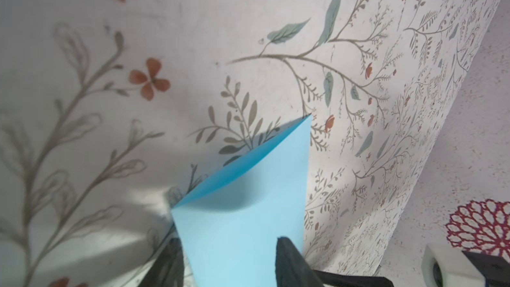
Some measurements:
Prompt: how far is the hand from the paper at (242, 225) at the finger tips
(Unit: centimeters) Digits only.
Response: 3.0

